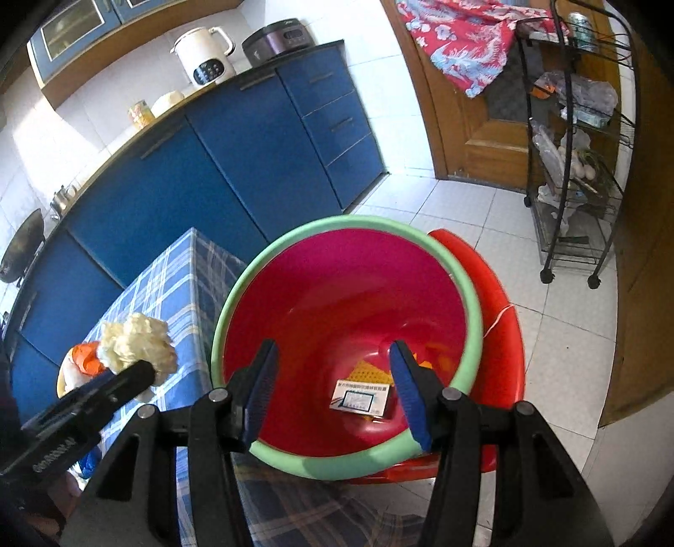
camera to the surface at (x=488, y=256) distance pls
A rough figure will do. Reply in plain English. I'd estimate 78 cm.
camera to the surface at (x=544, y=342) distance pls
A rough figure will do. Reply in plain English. It's roughly 53 cm from the lens.
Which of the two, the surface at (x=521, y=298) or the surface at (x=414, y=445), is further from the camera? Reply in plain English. The surface at (x=521, y=298) sits farther back.
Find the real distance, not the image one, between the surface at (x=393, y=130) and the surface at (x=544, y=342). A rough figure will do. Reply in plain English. Just about 109 cm.
